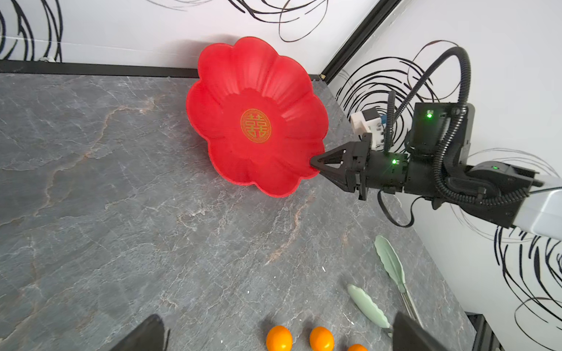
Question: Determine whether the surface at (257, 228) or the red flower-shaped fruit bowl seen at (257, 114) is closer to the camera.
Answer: the surface at (257, 228)

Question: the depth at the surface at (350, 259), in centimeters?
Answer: approximately 45.1 cm

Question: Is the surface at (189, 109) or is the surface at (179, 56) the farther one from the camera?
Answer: the surface at (179, 56)

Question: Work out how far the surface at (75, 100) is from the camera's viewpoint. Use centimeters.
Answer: approximately 31.6 cm

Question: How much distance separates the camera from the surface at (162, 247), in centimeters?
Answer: approximately 29.2 cm

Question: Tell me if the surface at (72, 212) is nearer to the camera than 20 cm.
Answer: nope

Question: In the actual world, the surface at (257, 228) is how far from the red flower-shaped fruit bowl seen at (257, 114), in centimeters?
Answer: approximately 18.8 cm

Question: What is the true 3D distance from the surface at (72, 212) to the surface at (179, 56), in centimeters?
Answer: approximately 30.5 cm

